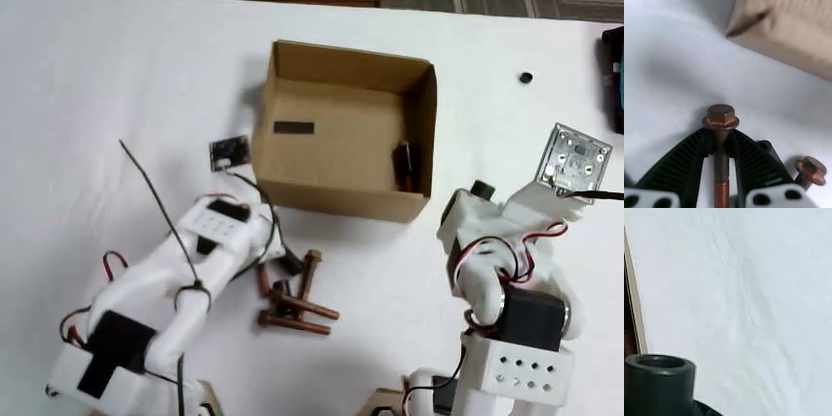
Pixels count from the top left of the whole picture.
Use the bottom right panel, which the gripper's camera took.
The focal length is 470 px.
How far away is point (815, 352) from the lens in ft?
0.912

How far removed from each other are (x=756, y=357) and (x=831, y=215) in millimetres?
106

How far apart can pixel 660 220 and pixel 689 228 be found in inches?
0.85

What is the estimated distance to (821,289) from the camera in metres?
0.295

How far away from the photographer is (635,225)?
32.3 cm

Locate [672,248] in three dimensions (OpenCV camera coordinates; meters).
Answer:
(-0.037, -0.042, 0.314)

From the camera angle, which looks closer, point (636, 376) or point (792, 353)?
point (636, 376)

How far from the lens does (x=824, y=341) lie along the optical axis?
0.920 ft

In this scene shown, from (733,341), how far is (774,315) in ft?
0.099

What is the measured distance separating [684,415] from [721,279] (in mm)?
180

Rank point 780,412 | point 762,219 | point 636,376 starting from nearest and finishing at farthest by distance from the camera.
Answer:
1. point 636,376
2. point 780,412
3. point 762,219

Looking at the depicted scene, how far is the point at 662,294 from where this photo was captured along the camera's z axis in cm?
30.0

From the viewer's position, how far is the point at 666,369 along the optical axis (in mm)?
125

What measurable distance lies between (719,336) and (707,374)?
0.081 ft

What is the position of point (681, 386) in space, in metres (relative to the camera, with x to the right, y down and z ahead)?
(-0.013, 0.020, 0.126)

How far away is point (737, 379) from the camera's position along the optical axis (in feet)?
0.899

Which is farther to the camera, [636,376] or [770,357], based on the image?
[770,357]

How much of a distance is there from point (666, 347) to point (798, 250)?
0.103 meters

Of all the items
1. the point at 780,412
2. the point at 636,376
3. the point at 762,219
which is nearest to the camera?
the point at 636,376

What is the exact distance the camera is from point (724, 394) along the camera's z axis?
0.888ft

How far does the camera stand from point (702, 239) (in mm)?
315

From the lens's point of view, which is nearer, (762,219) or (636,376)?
(636,376)

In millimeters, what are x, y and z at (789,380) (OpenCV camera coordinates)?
(35, 39, 272)
